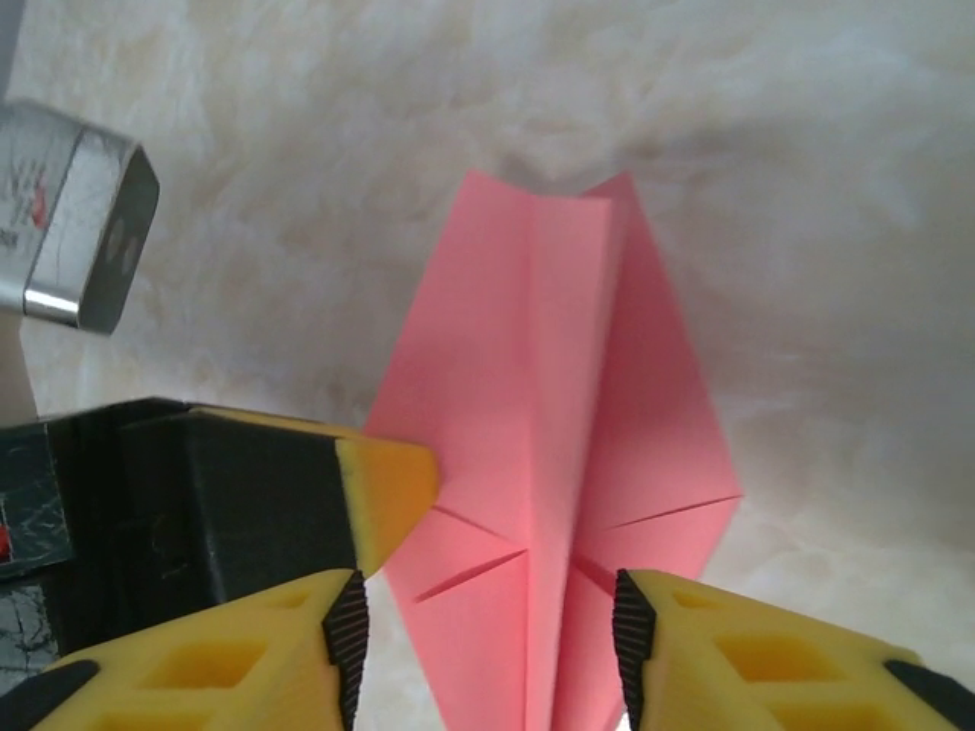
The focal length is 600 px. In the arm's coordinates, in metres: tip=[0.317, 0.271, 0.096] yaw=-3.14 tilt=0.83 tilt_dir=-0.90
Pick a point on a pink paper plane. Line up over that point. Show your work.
Pink paper plane: at (543, 369)
Spot straight below the gripper: (658, 545)
Error right in the picture: about -0.030 m
Error up in the picture: about 0.049 m
Picture right, in the arm's axes = (cos(yaw), sin(yaw)) = (cos(-3.14), sin(-3.14)) = (-1.000, -0.002)
Picture up, in the arm's axes = (-sin(yaw), cos(yaw)) = (0.002, -1.000)
Move = error right * picture right + error up * picture up = -0.030 * (-1.000, -0.002) + 0.049 * (0.002, -1.000) = (0.030, -0.049) m
New position = tip + move = (0.317, 0.271) + (0.030, -0.049) = (0.347, 0.222) m
Length of the move = sqrt(0.030^2 + (-0.049)^2) = 0.057 m
Lined up before the move (within 0.02 m)? 0.057 >= 0.02, so no
